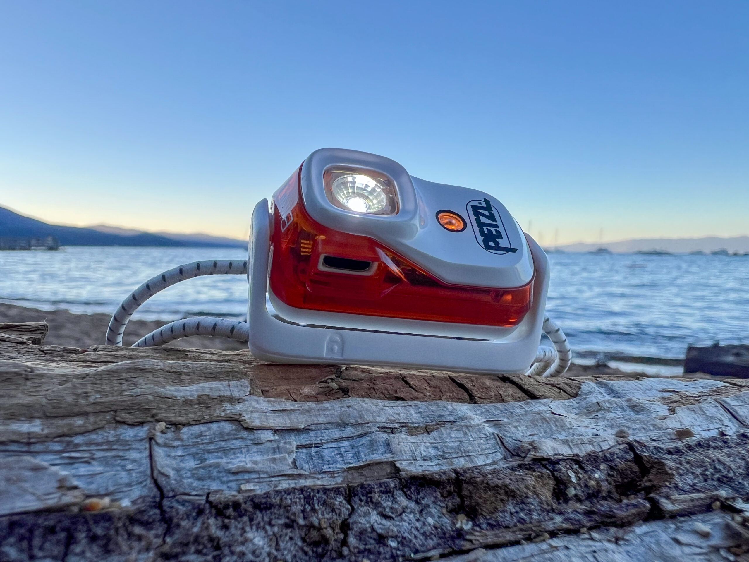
Q: Find the distance between point column 401, row 290 and the lamp lens located at column 360, row 193.
A: 21 mm
Q: Estimate the true distance between the white plastic frame located at column 375, row 341 and the orange translucent body located at column 375, row 279.
A: 12 mm
Q: Camera-to-white plastic frame range?
A: 107 mm
Q: Figure out whether point column 527, row 456 or point column 401, row 290 is nearer the camera.
A: point column 527, row 456
